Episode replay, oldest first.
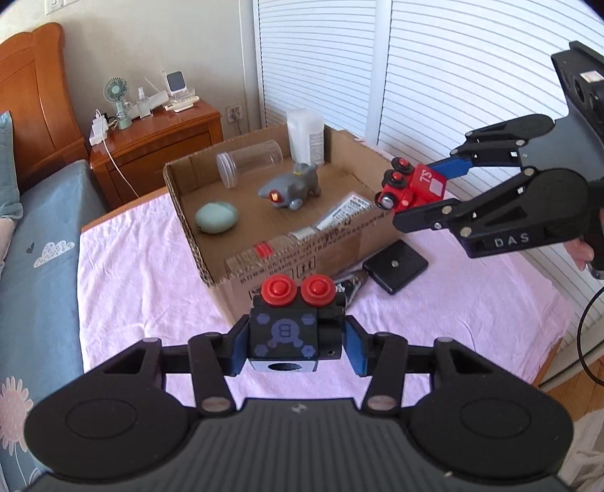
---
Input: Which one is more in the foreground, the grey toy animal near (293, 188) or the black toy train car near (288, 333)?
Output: The black toy train car.
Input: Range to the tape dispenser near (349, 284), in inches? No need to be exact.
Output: 11 inches.
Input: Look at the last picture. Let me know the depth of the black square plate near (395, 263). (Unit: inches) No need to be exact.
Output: 12 inches.
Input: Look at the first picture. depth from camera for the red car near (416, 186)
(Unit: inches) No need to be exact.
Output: 8 inches.
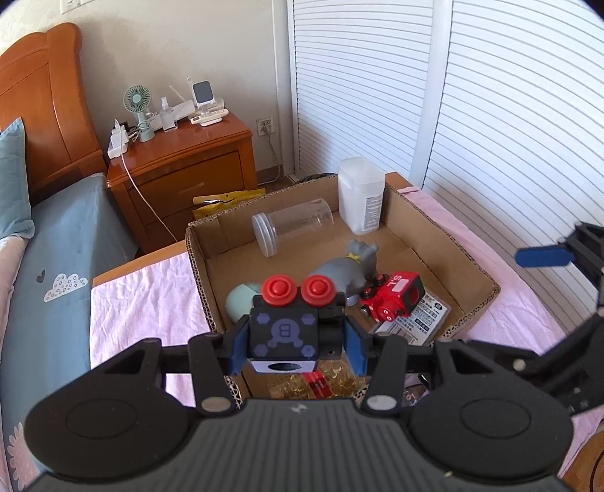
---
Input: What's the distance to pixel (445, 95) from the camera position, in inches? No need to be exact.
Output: 19 inches.
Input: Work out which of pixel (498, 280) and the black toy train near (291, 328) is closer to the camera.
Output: The black toy train near (291, 328).
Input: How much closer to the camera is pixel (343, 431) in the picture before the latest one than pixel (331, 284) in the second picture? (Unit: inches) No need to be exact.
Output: 4 inches.
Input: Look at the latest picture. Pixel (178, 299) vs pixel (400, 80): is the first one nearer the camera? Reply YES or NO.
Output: YES.
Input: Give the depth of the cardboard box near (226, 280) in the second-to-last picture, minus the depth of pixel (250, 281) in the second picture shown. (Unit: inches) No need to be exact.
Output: -4 inches.
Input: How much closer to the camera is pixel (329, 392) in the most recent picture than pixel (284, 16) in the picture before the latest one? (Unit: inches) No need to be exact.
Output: 24 inches.
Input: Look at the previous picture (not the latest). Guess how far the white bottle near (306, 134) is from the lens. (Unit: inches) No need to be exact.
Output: 15 inches.
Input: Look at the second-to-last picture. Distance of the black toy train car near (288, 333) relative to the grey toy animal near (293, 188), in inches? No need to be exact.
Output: 9 inches.
